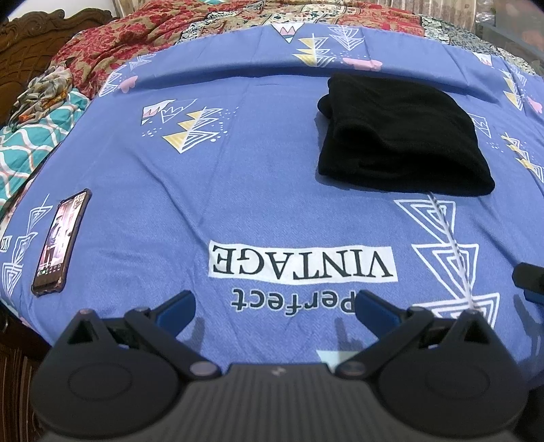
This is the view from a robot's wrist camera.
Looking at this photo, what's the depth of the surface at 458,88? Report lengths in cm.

Roughly 40.3 centimeters.

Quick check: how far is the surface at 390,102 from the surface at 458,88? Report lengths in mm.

Roughly 341 millimeters.

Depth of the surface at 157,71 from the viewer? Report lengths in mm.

Roughly 483 millimeters.

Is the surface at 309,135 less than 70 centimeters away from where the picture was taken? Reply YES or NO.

YES.

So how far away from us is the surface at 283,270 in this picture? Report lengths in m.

Roughly 0.211 meters.

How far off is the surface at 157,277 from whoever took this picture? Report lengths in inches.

Roughly 8.2 inches.

